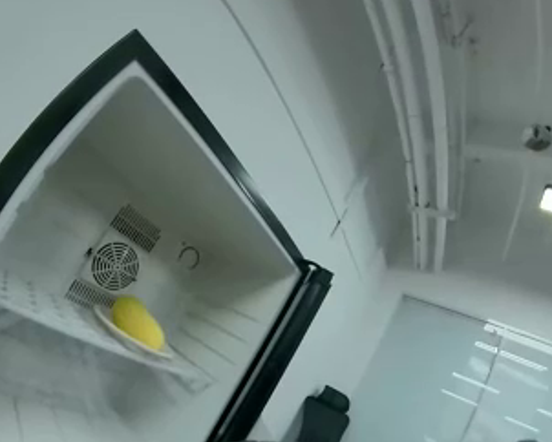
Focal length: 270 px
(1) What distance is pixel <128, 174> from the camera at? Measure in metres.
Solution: 0.404 metres.
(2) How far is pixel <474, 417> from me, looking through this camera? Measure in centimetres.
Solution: 180.0 centimetres or so.
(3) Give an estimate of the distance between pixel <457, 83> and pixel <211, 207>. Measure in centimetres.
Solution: Somewhere around 223.2 centimetres.
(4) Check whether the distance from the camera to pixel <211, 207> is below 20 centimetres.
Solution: No.
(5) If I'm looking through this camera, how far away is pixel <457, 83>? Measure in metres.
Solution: Estimated at 1.825 metres.
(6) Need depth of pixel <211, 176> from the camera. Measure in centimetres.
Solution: Approximately 32.4 centimetres.
